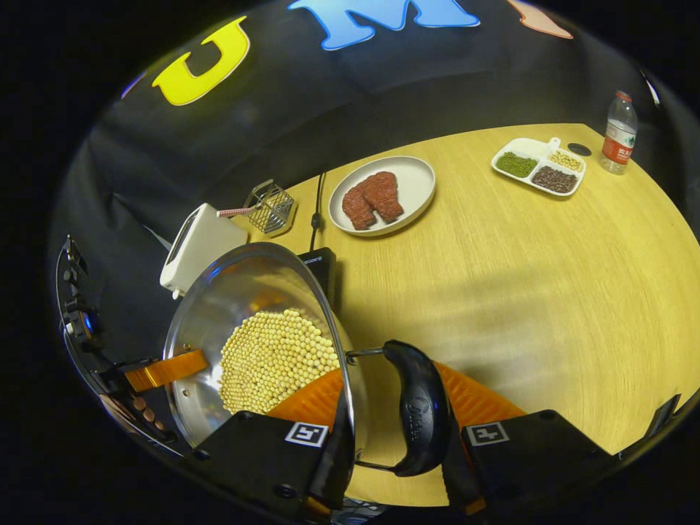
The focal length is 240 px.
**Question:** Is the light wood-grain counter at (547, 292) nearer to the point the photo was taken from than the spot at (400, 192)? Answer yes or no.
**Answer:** yes

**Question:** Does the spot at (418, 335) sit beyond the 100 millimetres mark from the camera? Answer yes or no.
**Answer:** yes

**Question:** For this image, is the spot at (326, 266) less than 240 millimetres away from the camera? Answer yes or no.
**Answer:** no

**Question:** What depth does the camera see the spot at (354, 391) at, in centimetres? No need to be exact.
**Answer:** That's 9 centimetres.

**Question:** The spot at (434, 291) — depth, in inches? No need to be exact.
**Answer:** Somewhere near 11 inches.

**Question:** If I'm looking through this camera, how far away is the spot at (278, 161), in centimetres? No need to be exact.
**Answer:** 58 centimetres from the camera.

